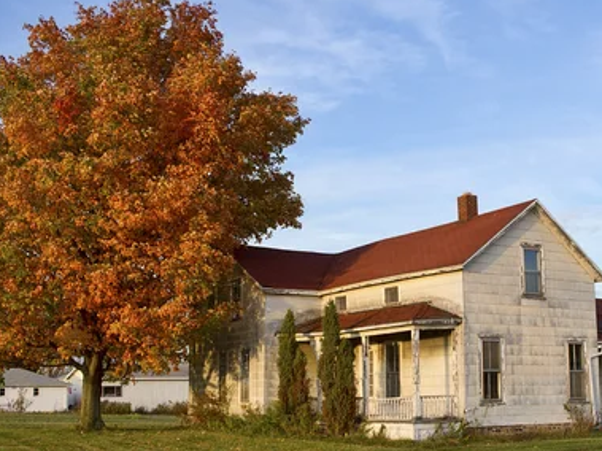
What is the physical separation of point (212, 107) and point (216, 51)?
3.80 m

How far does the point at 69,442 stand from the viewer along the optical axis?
23.3m

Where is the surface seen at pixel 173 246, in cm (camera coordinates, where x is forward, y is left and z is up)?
(2433, 365, -62)

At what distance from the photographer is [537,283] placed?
2589cm

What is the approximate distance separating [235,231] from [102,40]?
7.57 meters

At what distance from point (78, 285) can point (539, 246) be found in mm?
13913

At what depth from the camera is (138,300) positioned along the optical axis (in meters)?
24.4

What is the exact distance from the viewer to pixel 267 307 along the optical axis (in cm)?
2876

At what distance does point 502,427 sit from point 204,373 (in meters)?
13.4

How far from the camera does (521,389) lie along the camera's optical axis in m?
24.8

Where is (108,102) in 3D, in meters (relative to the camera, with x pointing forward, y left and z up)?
(24.25, 5.47, 3.50)

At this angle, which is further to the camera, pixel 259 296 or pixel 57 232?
pixel 259 296

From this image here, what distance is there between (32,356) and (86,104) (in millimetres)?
8162

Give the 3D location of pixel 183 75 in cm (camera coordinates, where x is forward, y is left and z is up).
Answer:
(2587, 357, 457)

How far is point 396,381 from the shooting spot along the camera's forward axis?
1058 inches

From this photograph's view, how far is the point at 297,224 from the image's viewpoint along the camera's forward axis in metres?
31.3

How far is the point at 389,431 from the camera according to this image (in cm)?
2348

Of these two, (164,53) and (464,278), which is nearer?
(464,278)

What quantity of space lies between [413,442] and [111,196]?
1084 cm

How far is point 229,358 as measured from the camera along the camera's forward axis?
31329 millimetres

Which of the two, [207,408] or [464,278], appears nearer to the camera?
[464,278]
